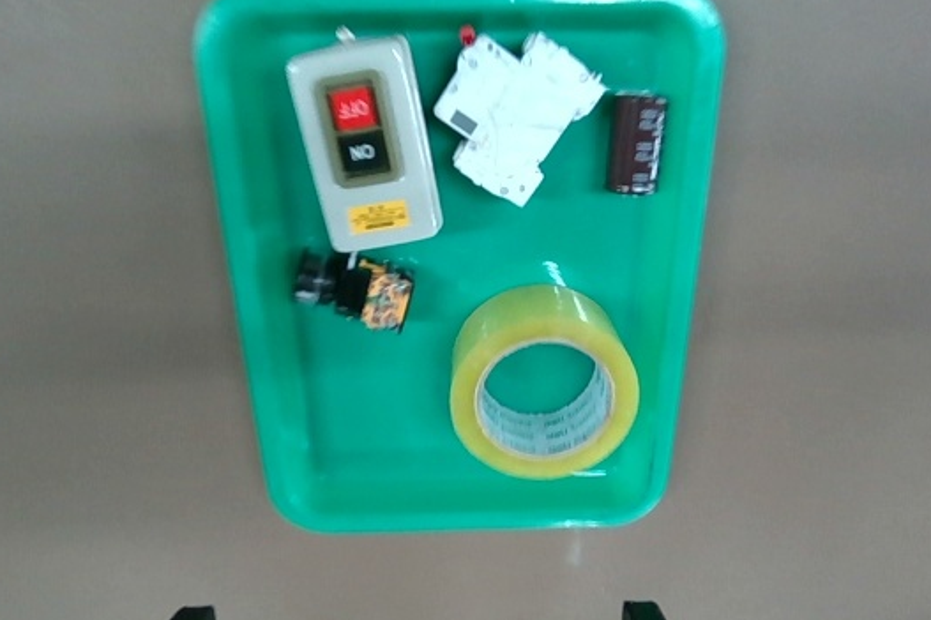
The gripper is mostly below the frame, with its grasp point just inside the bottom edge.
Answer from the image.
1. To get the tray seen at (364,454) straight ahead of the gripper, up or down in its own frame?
Down.
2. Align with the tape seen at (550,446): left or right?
Right.
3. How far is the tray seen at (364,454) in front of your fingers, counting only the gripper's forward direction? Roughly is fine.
31 cm.
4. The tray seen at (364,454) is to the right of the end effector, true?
No.
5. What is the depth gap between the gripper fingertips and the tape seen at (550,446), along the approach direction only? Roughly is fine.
26 cm.
